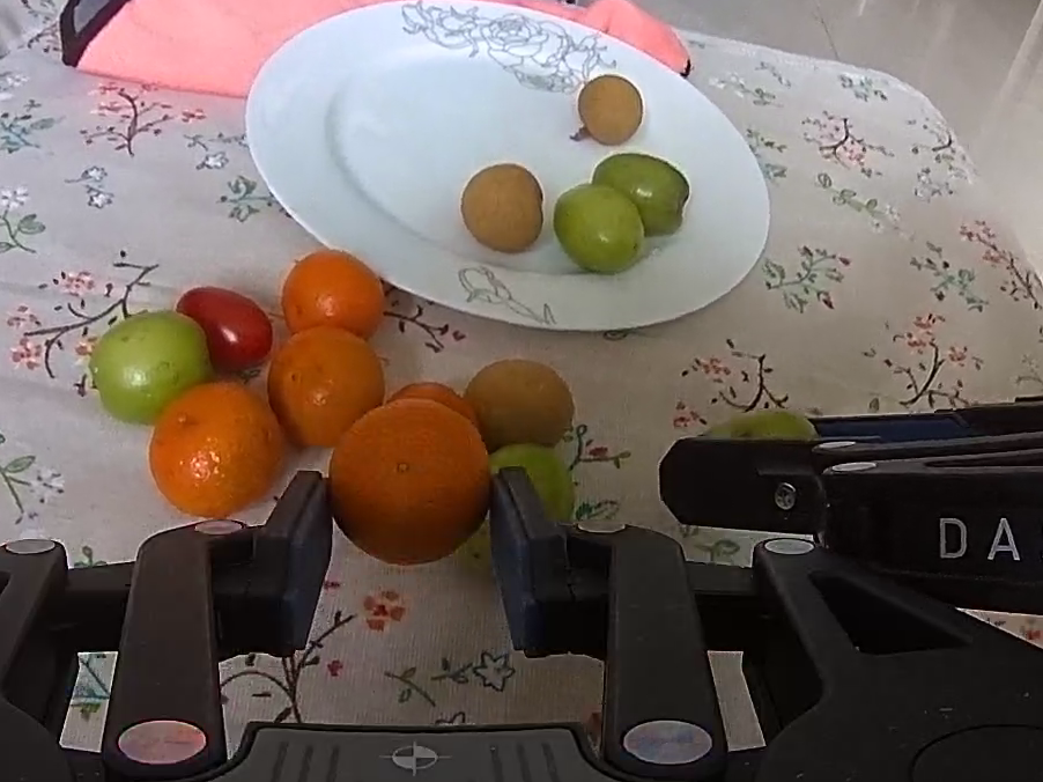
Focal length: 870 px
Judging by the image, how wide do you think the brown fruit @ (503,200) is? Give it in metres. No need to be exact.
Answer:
0.03
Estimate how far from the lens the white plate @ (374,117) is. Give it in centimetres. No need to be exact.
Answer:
34
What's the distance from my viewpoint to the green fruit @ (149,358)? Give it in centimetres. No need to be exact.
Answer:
21
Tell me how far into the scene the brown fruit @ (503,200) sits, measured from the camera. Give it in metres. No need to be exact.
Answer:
0.28
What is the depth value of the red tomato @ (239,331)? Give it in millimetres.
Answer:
239
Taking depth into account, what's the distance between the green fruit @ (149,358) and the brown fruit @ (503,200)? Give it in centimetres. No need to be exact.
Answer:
12
